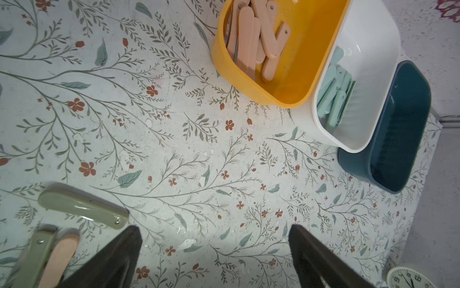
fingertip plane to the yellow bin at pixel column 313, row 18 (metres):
0.293
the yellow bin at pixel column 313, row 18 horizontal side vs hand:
right
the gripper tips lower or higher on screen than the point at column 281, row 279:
higher
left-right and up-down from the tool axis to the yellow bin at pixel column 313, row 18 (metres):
right: 0.173 / up: 0.145
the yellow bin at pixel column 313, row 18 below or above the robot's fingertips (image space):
above
